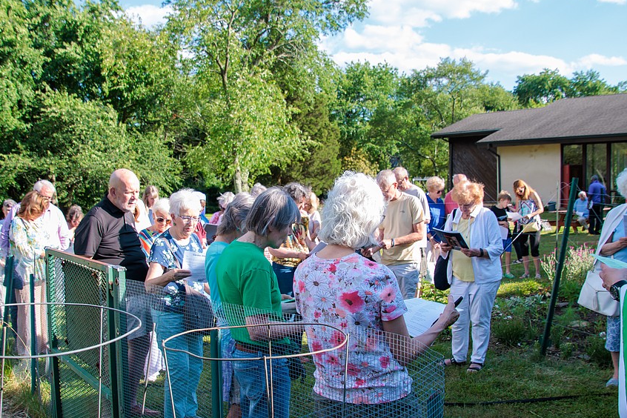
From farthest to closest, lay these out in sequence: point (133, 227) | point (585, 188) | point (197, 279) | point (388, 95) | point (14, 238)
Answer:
point (388, 95), point (585, 188), point (14, 238), point (133, 227), point (197, 279)

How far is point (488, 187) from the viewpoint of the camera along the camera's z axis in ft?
95.4

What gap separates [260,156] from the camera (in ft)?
76.9

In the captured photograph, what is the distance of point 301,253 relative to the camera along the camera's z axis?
583cm

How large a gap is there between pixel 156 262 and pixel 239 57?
20914 millimetres

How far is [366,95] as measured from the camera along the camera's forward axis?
171 feet

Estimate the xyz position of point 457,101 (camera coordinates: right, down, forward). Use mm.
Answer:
(12123, -9087, 46444)

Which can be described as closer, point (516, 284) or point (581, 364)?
point (581, 364)

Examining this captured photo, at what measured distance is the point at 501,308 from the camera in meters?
7.22

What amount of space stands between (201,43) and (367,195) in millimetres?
22563

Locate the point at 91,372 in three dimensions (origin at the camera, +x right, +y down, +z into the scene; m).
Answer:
(-1.48, 1.09, 3.60)

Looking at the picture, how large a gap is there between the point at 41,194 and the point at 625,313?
5608mm

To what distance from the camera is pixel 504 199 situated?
1016cm

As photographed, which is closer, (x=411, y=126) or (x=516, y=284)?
(x=516, y=284)

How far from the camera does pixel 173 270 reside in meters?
3.94

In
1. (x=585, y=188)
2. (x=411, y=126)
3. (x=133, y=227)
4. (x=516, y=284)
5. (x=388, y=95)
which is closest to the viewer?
(x=133, y=227)

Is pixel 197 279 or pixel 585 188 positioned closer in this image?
pixel 197 279

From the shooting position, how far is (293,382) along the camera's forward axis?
2.87 m

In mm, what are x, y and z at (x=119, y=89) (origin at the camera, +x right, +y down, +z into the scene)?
(-8624, -5323, 24079)

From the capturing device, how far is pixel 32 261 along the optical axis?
581cm

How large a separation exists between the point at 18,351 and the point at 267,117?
1835 centimetres

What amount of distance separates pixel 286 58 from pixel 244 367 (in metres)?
26.3

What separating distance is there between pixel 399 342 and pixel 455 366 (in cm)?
339
